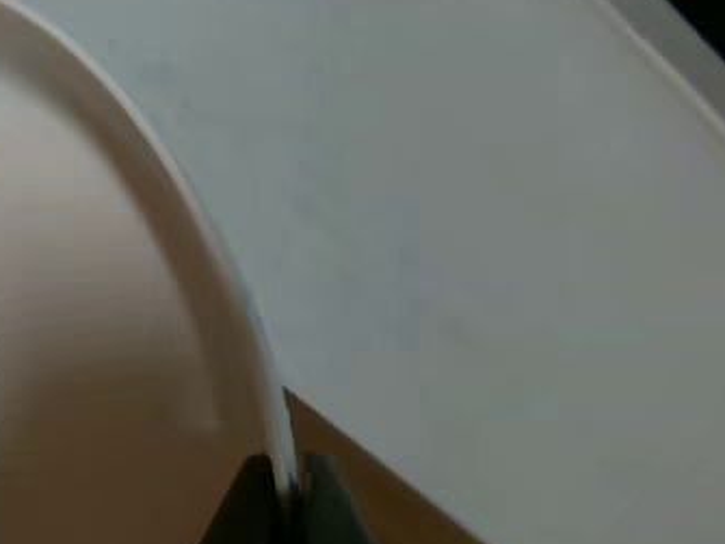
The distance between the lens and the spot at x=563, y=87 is 16.4 in.
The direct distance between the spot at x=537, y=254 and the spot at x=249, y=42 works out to 8.9 in.
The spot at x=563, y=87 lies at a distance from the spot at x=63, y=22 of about 12.0 in.
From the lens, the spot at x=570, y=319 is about 19.4 in away.
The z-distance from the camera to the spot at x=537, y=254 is 18.5 in.
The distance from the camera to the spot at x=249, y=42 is 16.3 in.
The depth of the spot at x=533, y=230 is 18.2 in.
